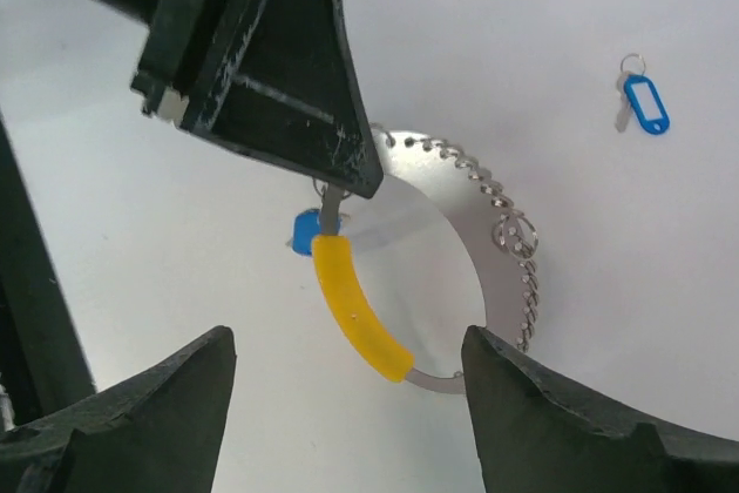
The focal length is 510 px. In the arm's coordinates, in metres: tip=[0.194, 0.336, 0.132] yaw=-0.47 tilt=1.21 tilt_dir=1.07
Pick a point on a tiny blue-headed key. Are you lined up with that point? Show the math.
Tiny blue-headed key: at (641, 90)
Where the gripper would land if it went straight down: (331, 385)
Gap right in the image ≈ 0.220 m
Gap up in the image ≈ 0.208 m
Image right, in the arm's axes = (cos(yaw), sin(yaw)) = (cos(-0.47), sin(-0.47)) = (0.892, -0.453)
Image up, in the arm's axes = (-sin(yaw), cos(yaw)) = (0.453, 0.892)
Move = gap right × image right + gap up × image up = 0.220 × (0.892, -0.453) + 0.208 × (0.453, 0.892) = (0.290, 0.086) m
Target = tip + move = (0.194, 0.336) + (0.290, 0.086) = (0.484, 0.422) m
Distance to move = √(0.290² + 0.086²) = 0.302 m
Lined up (within 0.02 m)? 0.302 ≥ 0.02, so no
